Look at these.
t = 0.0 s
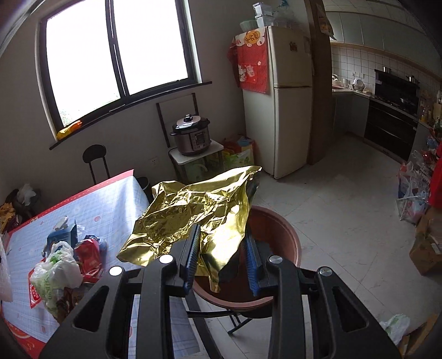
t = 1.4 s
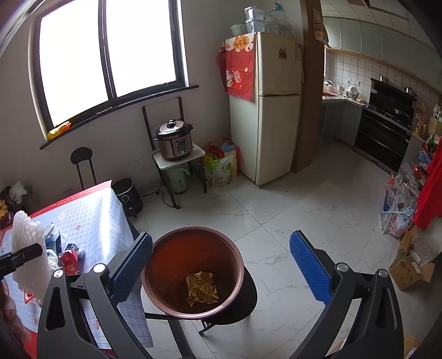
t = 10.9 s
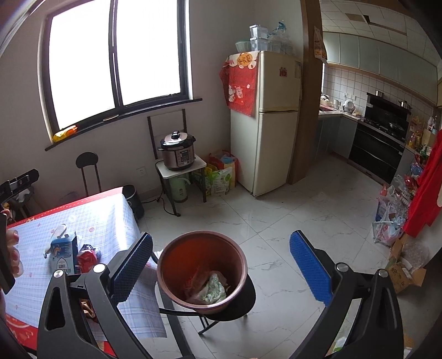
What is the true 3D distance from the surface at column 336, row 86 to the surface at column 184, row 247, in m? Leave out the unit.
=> 3.665
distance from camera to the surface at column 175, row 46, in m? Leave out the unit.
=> 1.234
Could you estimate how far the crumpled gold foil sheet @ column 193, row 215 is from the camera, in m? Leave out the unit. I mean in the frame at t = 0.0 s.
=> 0.132
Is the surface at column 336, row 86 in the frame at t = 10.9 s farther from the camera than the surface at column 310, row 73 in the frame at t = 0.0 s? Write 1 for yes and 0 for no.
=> 1
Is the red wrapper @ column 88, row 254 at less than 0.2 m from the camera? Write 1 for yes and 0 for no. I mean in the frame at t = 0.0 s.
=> 0
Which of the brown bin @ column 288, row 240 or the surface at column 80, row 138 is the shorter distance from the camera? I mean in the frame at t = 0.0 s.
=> brown bin @ column 288, row 240
